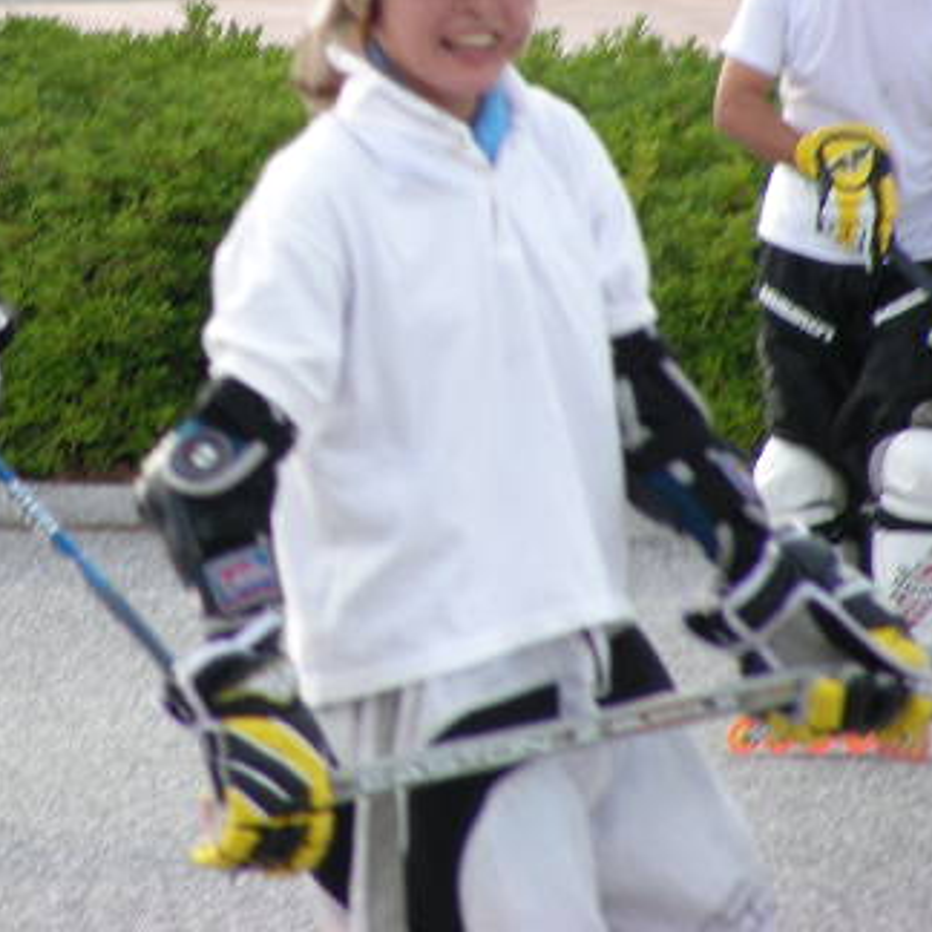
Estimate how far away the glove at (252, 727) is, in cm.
1915.0
